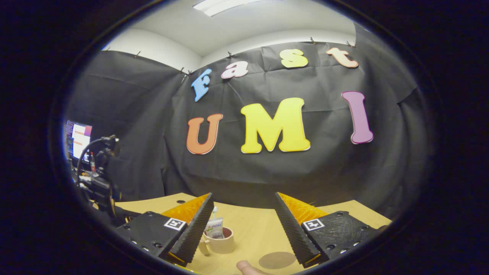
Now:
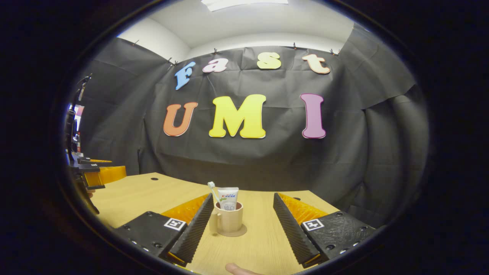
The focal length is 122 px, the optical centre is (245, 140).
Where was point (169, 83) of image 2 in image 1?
[187, 95]
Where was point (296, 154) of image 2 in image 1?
[345, 165]
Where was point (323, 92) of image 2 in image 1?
[361, 88]
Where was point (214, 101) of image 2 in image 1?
[242, 110]
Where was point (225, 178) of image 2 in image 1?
[266, 200]
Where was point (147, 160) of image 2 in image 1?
[173, 182]
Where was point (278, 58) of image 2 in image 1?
[302, 54]
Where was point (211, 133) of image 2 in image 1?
[243, 149]
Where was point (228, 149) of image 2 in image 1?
[266, 167]
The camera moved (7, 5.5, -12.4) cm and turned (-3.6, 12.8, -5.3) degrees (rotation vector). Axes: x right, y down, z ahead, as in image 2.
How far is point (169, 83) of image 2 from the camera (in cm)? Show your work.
Same point in image 1: (187, 95)
Lens distortion: too large to triangulate
Depth ≈ 98.9 cm
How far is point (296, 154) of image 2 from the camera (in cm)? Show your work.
Same point in image 1: (345, 165)
Lens distortion: too large to triangulate
Depth ≈ 64.9 cm
